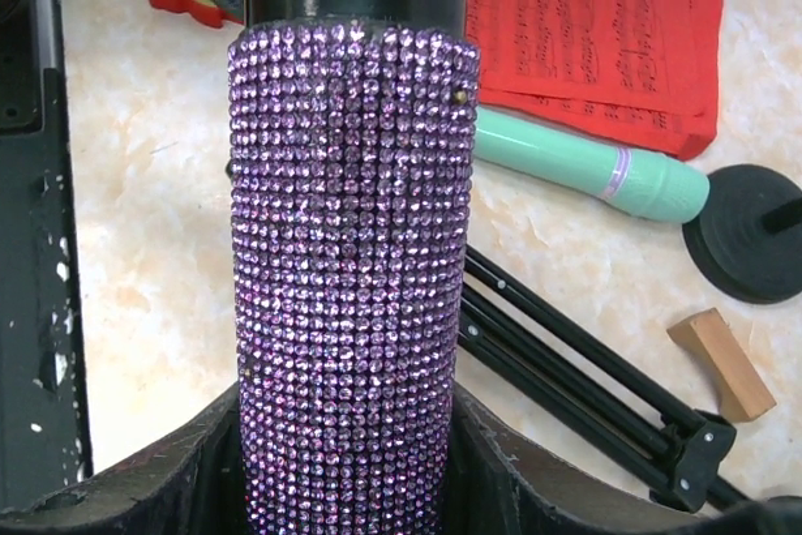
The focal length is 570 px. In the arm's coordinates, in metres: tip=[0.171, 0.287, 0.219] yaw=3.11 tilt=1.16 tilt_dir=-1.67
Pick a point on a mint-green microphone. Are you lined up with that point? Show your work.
Mint-green microphone: at (637, 179)
Going straight down, the gripper lands at: (351, 394)
Gap right in the image ~ 0.218 m
Gap up in the image ~ 0.177 m
Image right, in the arm's axes = (cos(yaw), sin(yaw)) = (cos(3.11), sin(3.11)) = (-1.000, 0.032)
Image up, in the arm's axes = (-sin(yaw), cos(yaw)) = (-0.032, -1.000)
Move = gap right * image right + gap up * image up = 0.218 * (-1.000, 0.032) + 0.177 * (-0.032, -1.000) = (-0.224, -0.170) m
Target = tip + move = (0.171, 0.287) + (-0.224, -0.170) = (-0.053, 0.117) m
Length of the move = sqrt((-0.224)**2 + (-0.170)**2) = 0.281 m
Lined up (within 0.02 m)? 0.281 >= 0.02, so no
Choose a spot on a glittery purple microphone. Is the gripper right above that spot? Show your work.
Glittery purple microphone: at (352, 81)
Going straight down, the gripper lands at: (351, 394)
Gap right in the image ~ -0.013 m
Gap up in the image ~ 0.033 m
Image right, in the arm's axes = (cos(yaw), sin(yaw)) = (cos(3.11), sin(3.11)) = (-1.000, 0.032)
Image up, in the arm's axes = (-sin(yaw), cos(yaw)) = (-0.032, -1.000)
Move = gap right * image right + gap up * image up = -0.013 * (-1.000, 0.032) + 0.033 * (-0.032, -1.000) = (0.012, -0.033) m
Target = tip + move = (0.171, 0.287) + (0.012, -0.033) = (0.183, 0.254) m
Length of the move = sqrt(0.012**2 + (-0.033)**2) = 0.035 m
Lined up (within 0.02 m)? 0.035 >= 0.02, so no
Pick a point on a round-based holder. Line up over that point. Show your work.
Round-based holder: at (763, 264)
Going straight down, the gripper lands at: (351, 394)
Gap right in the image ~ 0.328 m
Gap up in the image ~ 0.131 m
Image right, in the arm's axes = (cos(yaw), sin(yaw)) = (cos(3.11), sin(3.11)) = (-1.000, 0.032)
Image up, in the arm's axes = (-sin(yaw), cos(yaw)) = (-0.032, -1.000)
Move = gap right * image right + gap up * image up = 0.328 * (-1.000, 0.032) + 0.131 * (-0.032, -1.000) = (-0.332, -0.121) m
Target = tip + move = (0.171, 0.287) + (-0.332, -0.121) = (-0.161, 0.166) m
Length of the move = sqrt((-0.332)**2 + (-0.121)**2) = 0.353 m
Lined up before the move (within 0.02 m)? 0.353 >= 0.02, so no
